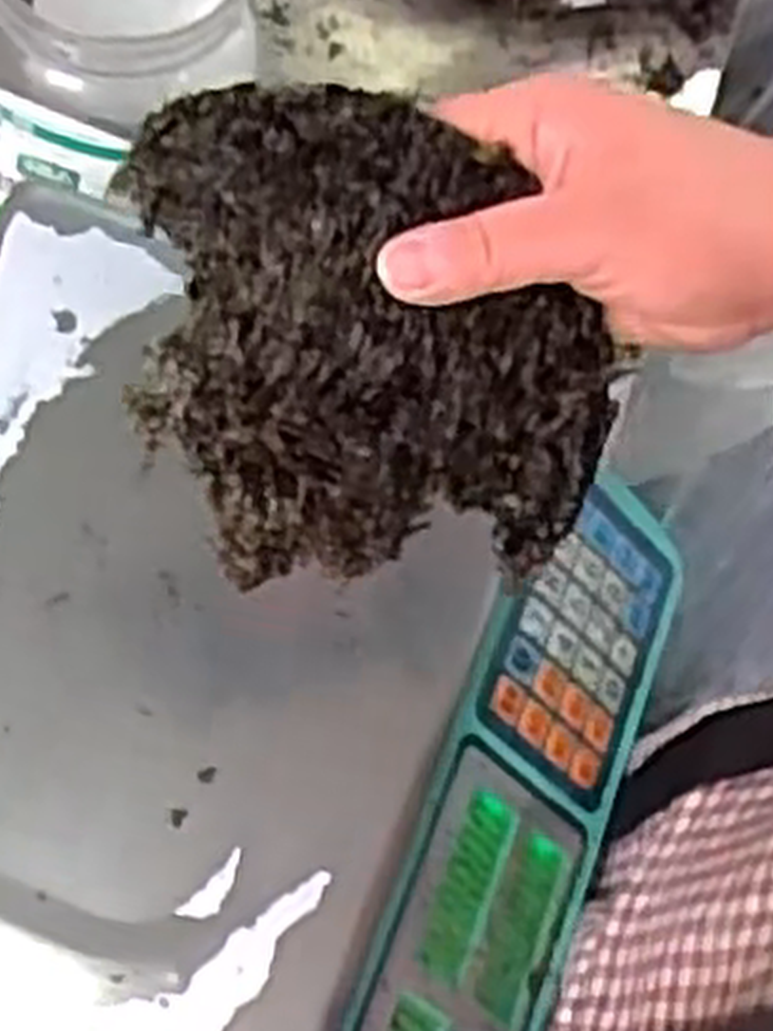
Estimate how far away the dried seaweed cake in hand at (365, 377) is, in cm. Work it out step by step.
Edge pixels: (346, 87), (346, 581)
Actual size ≈ 14.3 cm
Size in pixels = 581 − 87 = 494 px
Focal length ≈ 1470 px
Depth = focal length × actual size / size in pixels = 1470 × 14.3 / 494 = 42.6 cm
